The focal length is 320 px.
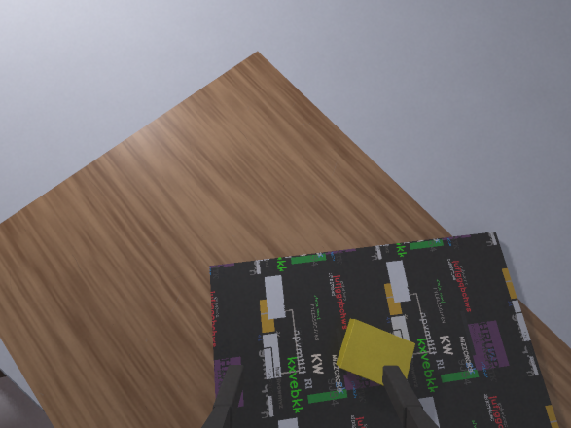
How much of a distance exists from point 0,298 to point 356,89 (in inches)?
14.34

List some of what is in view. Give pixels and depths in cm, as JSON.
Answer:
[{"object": "block", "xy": [373, 351], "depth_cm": 23.1}, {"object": "book", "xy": [398, 296], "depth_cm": 26.0}]

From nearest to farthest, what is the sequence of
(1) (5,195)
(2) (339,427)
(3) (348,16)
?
(2) (339,427) < (1) (5,195) < (3) (348,16)

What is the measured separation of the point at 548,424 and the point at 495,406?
3.9 cm

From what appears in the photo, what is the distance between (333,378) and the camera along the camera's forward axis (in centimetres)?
24.3

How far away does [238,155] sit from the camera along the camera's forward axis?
1.004 feet

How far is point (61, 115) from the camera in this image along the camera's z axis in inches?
12.51

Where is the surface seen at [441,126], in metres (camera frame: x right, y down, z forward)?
(0.156, -0.087, 0.317)

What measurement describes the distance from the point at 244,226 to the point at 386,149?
154 millimetres

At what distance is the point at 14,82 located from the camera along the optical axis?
1.077 feet

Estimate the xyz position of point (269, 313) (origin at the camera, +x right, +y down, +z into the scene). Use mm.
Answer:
(-12, 78, 256)

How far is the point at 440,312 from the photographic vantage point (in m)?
0.257

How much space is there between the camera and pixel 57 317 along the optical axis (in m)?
0.264

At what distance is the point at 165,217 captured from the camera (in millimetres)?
288

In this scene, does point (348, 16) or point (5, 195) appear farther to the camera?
point (348, 16)

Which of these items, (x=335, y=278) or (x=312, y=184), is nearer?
(x=335, y=278)

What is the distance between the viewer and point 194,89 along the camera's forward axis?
327 mm

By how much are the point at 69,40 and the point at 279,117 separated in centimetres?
23.8
